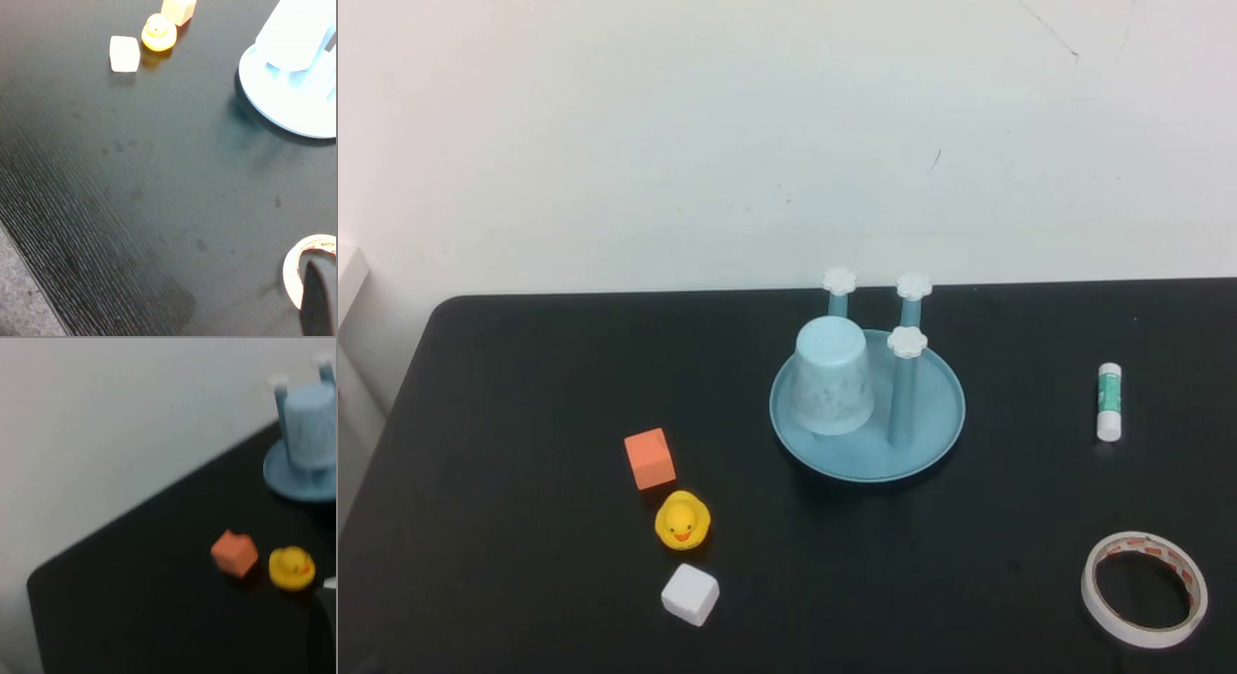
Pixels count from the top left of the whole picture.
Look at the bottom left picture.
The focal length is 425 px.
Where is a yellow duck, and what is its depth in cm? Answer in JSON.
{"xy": [291, 566], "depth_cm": 46.4}
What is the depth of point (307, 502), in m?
0.574
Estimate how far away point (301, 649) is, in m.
0.416
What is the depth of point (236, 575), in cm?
52.2
